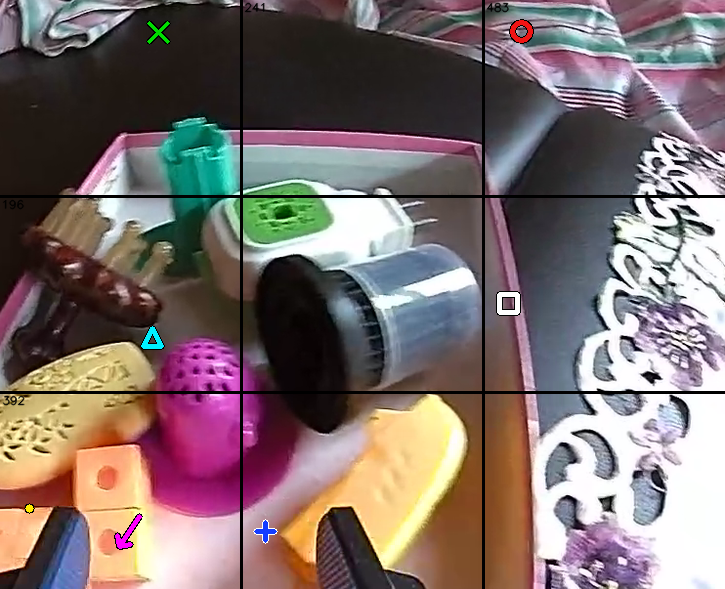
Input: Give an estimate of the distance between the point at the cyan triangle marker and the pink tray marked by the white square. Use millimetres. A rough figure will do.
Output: Estimated: 138 millimetres.
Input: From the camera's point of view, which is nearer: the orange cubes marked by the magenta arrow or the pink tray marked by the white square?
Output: The orange cubes is nearer the lens.
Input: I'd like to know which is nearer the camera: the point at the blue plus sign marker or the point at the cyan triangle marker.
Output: The point at the blue plus sign marker is closer.
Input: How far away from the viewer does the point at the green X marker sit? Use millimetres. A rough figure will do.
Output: Roughly 504 millimetres from the viewpoint.
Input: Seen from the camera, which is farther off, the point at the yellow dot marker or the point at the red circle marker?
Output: The point at the red circle marker is farther.
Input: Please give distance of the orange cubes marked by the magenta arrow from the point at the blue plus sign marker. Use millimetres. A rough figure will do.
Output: Just about 47 millimetres.
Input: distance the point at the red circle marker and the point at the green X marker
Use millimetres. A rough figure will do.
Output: Roughly 355 millimetres in a straight line.
